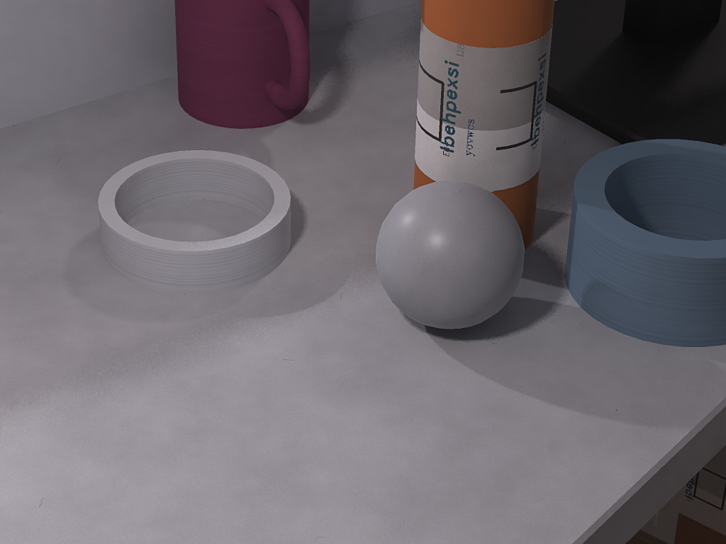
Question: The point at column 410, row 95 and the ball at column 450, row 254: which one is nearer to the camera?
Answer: the ball at column 450, row 254

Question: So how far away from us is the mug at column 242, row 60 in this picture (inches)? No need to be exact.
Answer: 38 inches

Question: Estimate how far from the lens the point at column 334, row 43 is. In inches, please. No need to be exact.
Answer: 42 inches

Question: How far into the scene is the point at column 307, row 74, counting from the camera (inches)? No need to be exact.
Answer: 37 inches

